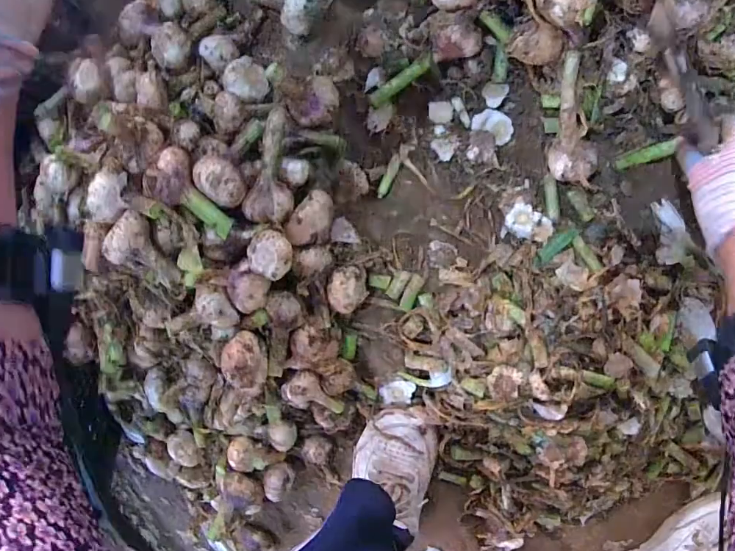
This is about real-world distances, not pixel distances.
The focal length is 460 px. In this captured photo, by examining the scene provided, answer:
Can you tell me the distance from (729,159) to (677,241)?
13.8 centimetres

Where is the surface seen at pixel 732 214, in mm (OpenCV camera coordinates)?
(295, -45, 281)

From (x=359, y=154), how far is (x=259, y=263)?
0.502ft

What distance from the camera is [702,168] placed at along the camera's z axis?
30.4 centimetres

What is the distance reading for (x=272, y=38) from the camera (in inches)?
18.85

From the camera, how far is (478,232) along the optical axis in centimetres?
46.7

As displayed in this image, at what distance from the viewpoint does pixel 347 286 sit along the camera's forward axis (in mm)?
458

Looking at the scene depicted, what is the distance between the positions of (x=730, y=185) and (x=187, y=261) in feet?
1.629

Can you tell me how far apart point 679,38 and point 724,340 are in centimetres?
26.5

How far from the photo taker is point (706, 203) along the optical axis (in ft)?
0.975

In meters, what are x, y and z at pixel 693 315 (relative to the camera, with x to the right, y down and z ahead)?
(0.333, 0.052, 0.384)

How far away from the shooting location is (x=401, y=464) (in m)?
0.488

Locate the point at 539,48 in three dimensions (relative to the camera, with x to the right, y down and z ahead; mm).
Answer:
(143, -201, 344)

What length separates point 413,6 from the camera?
41.8 cm

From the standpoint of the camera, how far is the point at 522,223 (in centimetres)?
44.1

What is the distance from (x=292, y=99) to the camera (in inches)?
16.72

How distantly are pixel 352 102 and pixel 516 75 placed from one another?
0.583 feet
